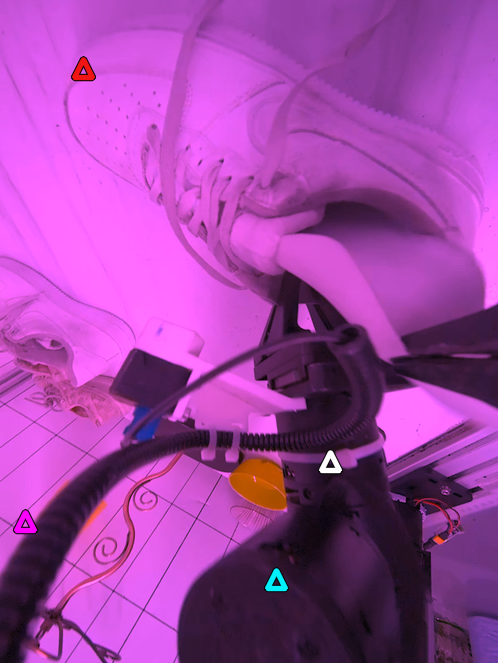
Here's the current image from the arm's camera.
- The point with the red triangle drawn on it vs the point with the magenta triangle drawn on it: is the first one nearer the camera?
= yes
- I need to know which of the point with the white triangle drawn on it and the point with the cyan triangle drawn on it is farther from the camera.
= point with the white triangle drawn on it
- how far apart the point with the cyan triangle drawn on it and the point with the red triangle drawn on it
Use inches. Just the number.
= 11.2
